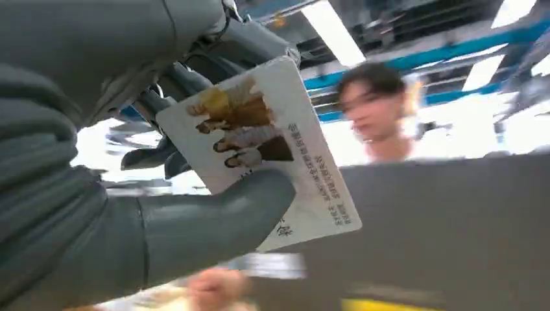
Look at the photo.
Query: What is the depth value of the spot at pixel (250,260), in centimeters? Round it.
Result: Looking through the camera, the spot at pixel (250,260) is about 32 centimeters away.
